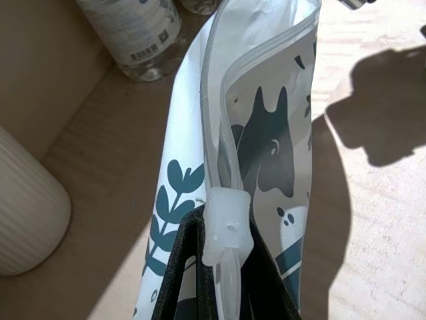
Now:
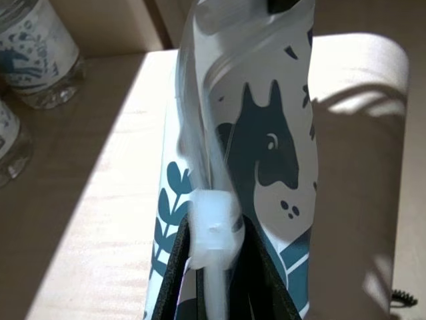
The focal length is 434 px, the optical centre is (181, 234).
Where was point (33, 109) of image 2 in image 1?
[191, 14]
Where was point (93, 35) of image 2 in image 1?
out of view
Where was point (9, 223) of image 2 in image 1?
[159, 112]
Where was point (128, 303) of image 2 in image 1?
hidden
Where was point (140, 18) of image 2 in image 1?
out of view
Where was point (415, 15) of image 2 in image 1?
out of view
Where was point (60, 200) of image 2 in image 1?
hidden
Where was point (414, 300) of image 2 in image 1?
out of view
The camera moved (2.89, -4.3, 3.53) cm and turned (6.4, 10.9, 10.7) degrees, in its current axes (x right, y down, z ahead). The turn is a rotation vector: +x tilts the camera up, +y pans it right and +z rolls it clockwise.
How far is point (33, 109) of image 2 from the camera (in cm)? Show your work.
Same point in image 1: (191, 14)
Lens distortion: small
Corrected for the turn = (191, 14) rotated by (-6.4, -10.9, -10.7) degrees = (74, 77)
Shift in x = 74 − 33 = 41 px
Pixels from centre = 74 − 181 = -107 px
Depth = (focal length × move right − pixels from centre × move ahead) ÷ shift = (434 × 2.89 − (-107) × 3.53) ÷ 41 = (1254.26 − (-377.71)) ÷ 41 = 1631.97 ÷ 41 = 39.8 cm
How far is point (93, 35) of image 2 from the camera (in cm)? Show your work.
Same point in image 1: out of view, so can't triangulate
Depth by eye ≈ 38.8 cm
